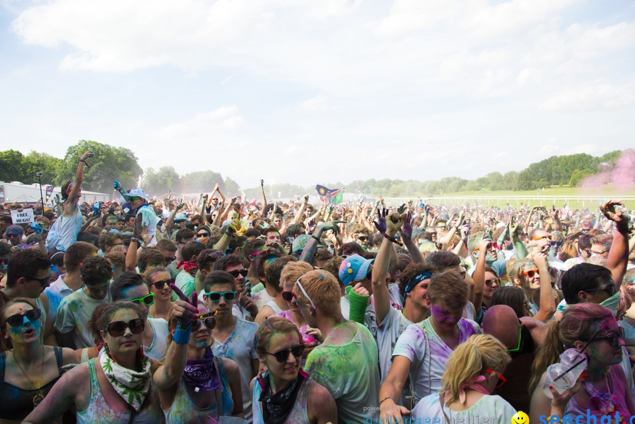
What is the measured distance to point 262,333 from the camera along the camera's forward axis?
271 cm

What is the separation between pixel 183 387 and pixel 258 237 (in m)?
4.84

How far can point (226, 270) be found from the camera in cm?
456

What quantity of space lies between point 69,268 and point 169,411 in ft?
9.48

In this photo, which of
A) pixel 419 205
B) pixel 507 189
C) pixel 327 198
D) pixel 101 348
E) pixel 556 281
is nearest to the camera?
pixel 101 348

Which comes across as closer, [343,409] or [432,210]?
[343,409]

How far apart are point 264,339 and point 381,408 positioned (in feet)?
2.76

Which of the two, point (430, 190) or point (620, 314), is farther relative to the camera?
point (430, 190)

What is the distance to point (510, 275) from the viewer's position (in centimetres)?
532

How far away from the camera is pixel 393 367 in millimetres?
2946

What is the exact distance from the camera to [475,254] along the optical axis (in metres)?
7.30

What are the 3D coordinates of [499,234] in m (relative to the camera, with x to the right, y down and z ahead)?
(5.26, 0.65, 12.40)

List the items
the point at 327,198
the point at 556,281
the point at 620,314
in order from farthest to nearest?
the point at 327,198, the point at 556,281, the point at 620,314

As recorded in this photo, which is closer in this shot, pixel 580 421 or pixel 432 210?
pixel 580 421

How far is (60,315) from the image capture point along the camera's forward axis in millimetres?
4046

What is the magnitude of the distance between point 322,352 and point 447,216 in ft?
75.3

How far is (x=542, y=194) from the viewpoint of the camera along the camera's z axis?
139 ft

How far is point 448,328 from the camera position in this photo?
3.13 meters

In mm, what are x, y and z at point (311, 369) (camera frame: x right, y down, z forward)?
(-41, 1032, 2808)

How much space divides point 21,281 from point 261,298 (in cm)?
232

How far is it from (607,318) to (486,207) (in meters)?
36.8

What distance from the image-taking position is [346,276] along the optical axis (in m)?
3.87

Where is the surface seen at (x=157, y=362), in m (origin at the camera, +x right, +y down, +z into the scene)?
(-1.12, 1.06, 3.01)
